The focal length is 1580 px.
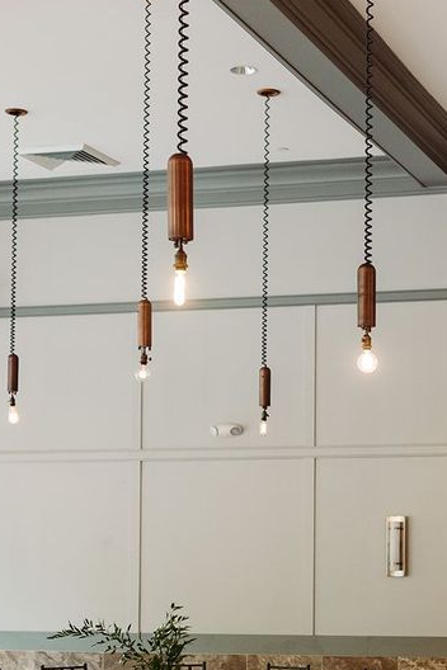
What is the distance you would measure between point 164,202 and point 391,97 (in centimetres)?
332

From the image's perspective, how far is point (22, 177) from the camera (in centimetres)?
1307

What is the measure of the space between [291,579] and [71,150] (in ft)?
12.2

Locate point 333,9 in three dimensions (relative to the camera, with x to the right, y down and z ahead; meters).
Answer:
(0.59, -1.75, 8.66)

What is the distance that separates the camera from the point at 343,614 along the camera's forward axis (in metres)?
12.1

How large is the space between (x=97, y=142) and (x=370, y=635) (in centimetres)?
427

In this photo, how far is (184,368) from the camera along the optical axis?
1283cm

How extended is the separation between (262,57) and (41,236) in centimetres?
420

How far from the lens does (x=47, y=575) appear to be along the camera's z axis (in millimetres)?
12920

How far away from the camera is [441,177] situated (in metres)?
12.0

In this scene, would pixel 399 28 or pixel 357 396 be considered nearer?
pixel 399 28

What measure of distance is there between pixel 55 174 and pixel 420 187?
296 cm

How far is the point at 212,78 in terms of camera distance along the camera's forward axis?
1008 centimetres

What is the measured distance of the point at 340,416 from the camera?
12.4 m

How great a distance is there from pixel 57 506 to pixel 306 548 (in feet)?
7.06

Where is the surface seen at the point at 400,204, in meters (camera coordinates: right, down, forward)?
(1.38, -1.01, 12.51)

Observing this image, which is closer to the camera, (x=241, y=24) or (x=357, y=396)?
(x=241, y=24)

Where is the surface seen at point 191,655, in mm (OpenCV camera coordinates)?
(-251, 2508, 12228)

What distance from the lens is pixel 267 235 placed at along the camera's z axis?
41.8 feet

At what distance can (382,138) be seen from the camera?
10.8 m
